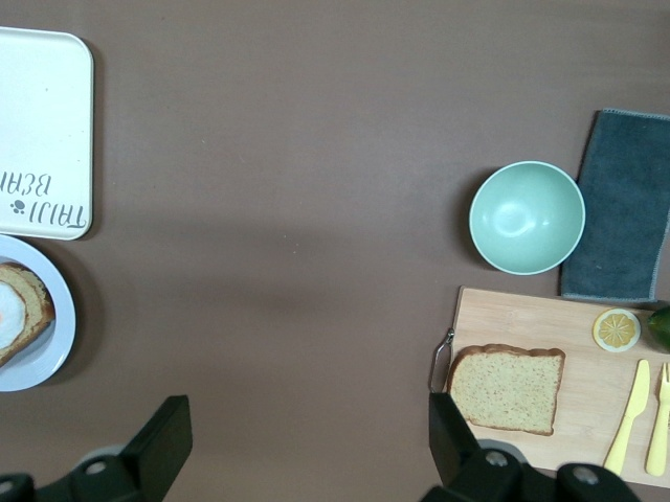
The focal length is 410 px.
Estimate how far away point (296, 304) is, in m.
0.551
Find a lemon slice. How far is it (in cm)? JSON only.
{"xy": [618, 329], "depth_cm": 52.3}
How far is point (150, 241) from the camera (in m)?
0.549
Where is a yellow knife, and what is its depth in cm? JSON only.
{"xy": [639, 397], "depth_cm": 53.5}
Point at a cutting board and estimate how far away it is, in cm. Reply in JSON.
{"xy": [597, 384], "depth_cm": 53.8}
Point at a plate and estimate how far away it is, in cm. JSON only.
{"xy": [40, 360], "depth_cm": 55.1}
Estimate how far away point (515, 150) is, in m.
0.511
